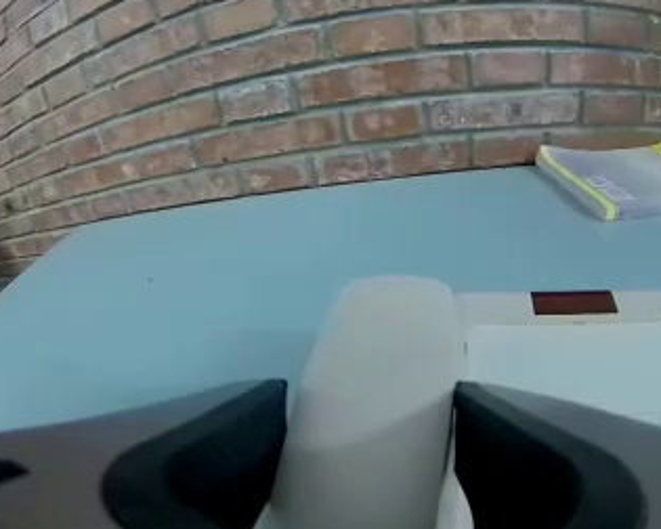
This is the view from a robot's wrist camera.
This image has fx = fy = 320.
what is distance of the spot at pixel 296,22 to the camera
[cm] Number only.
35.4
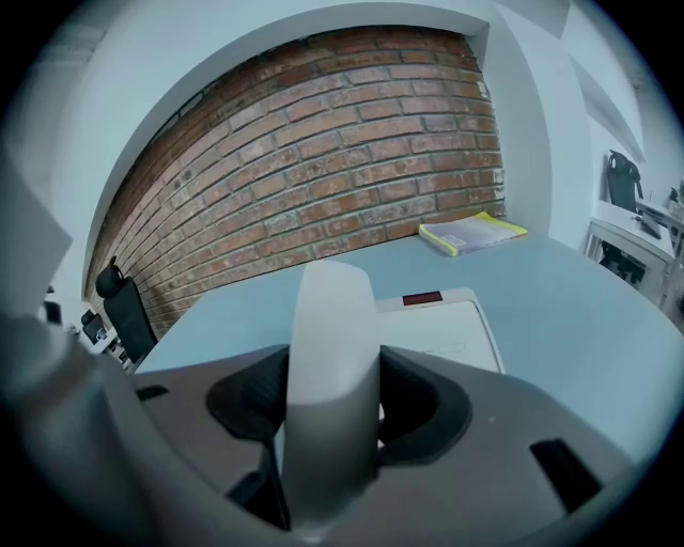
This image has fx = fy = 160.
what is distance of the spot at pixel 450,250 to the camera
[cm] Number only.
32.2
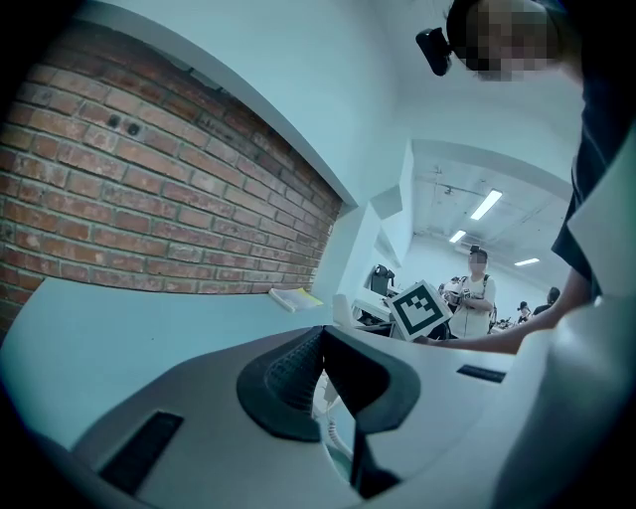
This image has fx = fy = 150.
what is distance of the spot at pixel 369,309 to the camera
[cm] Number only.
120.8
